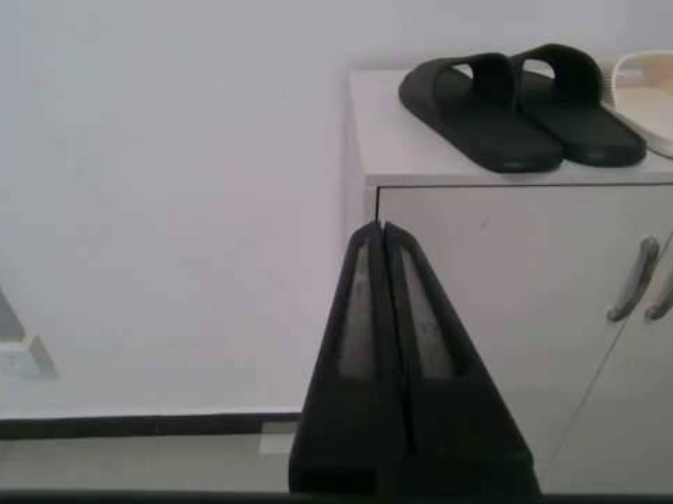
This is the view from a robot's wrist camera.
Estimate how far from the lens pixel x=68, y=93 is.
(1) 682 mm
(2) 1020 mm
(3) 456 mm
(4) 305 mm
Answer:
3
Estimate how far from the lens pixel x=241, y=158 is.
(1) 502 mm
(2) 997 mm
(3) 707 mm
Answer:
1
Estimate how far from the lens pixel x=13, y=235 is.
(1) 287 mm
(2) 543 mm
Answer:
2
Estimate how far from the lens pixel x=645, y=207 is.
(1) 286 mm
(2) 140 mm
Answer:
1
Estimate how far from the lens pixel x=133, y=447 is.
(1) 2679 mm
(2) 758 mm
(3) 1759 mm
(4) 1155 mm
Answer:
2
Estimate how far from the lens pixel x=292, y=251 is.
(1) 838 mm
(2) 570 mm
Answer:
2
